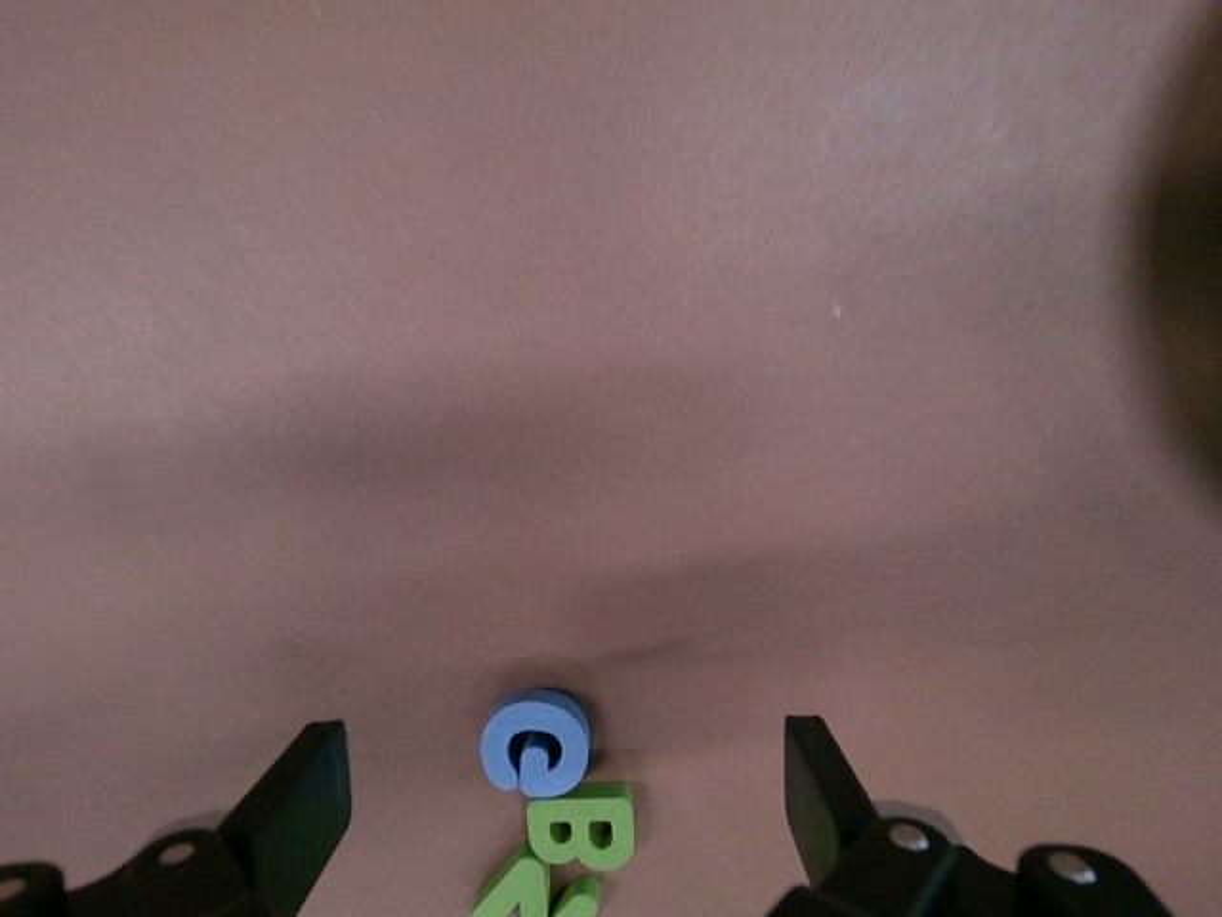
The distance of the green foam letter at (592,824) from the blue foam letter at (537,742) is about 32 mm.
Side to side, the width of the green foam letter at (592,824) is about 32 mm.
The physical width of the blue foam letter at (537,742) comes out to 31 mm.
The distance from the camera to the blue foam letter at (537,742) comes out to 215 mm.
